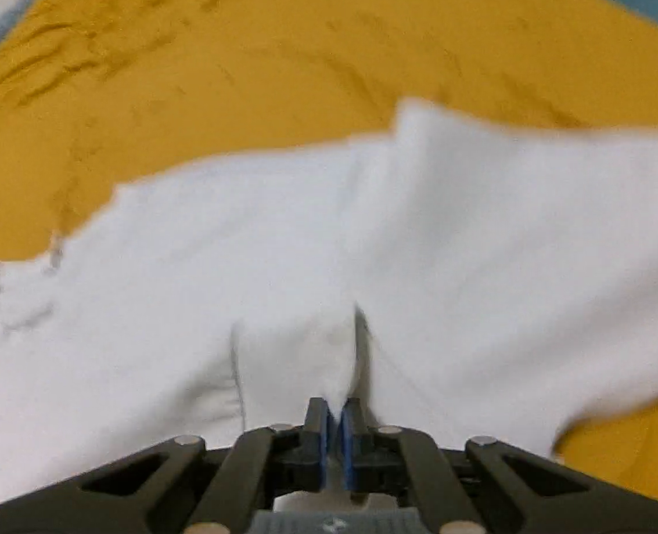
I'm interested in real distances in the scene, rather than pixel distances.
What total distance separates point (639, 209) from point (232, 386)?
21.4 centimetres

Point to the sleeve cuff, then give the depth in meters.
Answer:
(295, 362), 0.170 meters

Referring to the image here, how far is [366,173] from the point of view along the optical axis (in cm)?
24.0

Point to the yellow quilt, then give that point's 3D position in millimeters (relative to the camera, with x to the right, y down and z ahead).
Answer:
(284, 43), at (-48, -240, 421)

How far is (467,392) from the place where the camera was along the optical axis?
6.24 inches

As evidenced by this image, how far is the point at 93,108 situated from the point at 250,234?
1.291ft

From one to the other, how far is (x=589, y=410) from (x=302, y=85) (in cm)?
31.6

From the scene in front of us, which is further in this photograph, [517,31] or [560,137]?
[517,31]

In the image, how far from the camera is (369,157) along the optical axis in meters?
0.247

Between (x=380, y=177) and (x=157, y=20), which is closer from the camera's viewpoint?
(x=380, y=177)

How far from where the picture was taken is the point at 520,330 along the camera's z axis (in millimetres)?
162

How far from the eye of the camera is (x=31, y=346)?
0.839 feet

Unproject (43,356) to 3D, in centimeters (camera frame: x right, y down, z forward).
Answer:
(-19.5, 5.6, 24.6)

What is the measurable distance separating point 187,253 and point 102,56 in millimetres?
677

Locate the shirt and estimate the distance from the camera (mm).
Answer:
(458, 240), 201 mm

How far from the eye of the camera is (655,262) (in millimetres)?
158

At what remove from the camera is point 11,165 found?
49.2 centimetres

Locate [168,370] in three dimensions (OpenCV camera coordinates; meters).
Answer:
(-0.083, 0.052, 0.211)

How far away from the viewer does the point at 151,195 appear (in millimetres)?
305

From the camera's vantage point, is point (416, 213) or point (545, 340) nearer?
point (545, 340)
